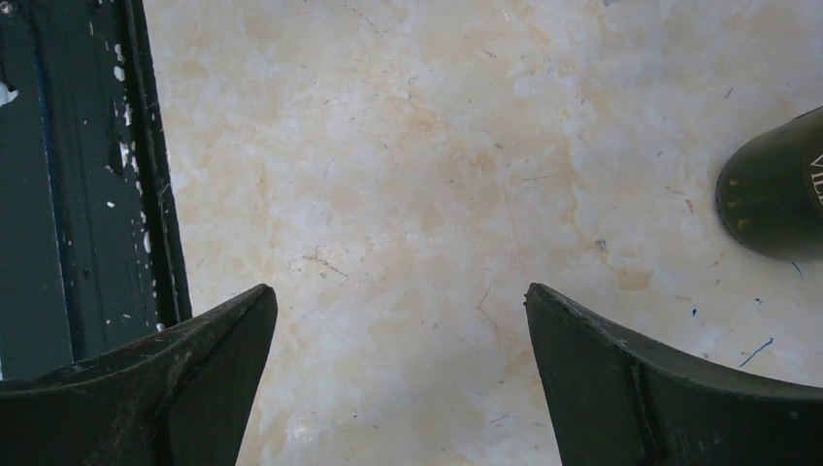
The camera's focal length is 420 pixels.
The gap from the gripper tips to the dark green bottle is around 0.184 m.
